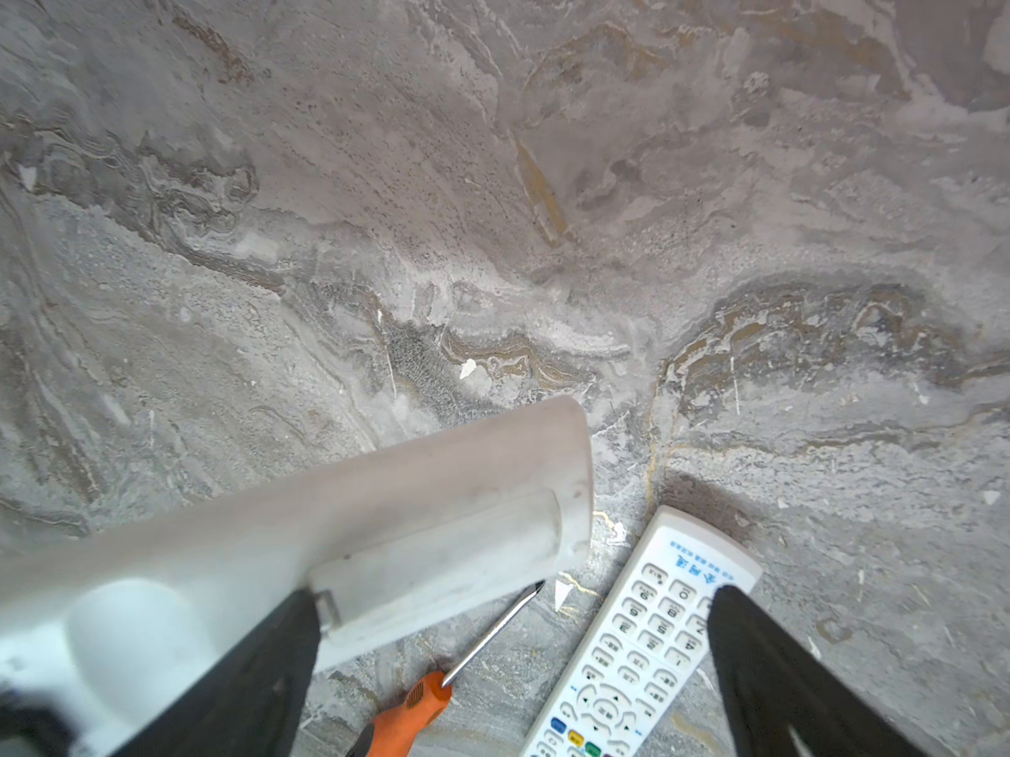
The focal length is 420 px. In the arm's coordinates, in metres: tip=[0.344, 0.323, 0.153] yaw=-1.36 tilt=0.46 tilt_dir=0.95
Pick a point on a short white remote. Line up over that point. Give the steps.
Short white remote: pixel (641, 650)
Going straight down, the gripper lands at: (523, 575)
Error right in the image ≈ 0.032 m
Error up in the image ≈ -0.095 m
Image right, in the arm's axes = (cos(yaw), sin(yaw)) = (cos(-1.36), sin(-1.36)) = (0.209, -0.978)
Image up, in the arm's axes = (-sin(yaw), cos(yaw)) = (0.978, 0.209)
Move = error right × image right + error up × image up = 0.032 × (0.209, -0.978) + (-0.095) × (0.978, 0.209) = (-0.086, -0.051) m
New position = tip + move = (0.344, 0.323) + (-0.086, -0.051) = (0.258, 0.272) m
Length of the move = √((-0.086)² + (-0.051)²) = 0.100 m
Already lined up (within 0.02 m)? 0.100 ≥ 0.02, so no
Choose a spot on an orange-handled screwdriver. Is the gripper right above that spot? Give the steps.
Orange-handled screwdriver: pixel (389, 734)
Going straight down, the gripper lands at: (523, 575)
Error right in the image ≈ -0.116 m
Error up in the image ≈ -0.185 m
Image right, in the arm's axes = (cos(yaw), sin(yaw)) = (cos(-1.36), sin(-1.36)) = (0.209, -0.978)
Image up, in the arm's axes = (-sin(yaw), cos(yaw)) = (0.978, 0.209)
Move = error right × image right + error up × image up = -0.116 × (0.209, -0.978) + (-0.185) × (0.978, 0.209) = (-0.205, 0.075) m
New position = tip + move = (0.344, 0.323) + (-0.205, 0.075) = (0.139, 0.398) m
Length of the move = √((-0.205)² + 0.075²) = 0.218 m
Lined up (within 0.02 m)? 0.218 ≥ 0.02, so no
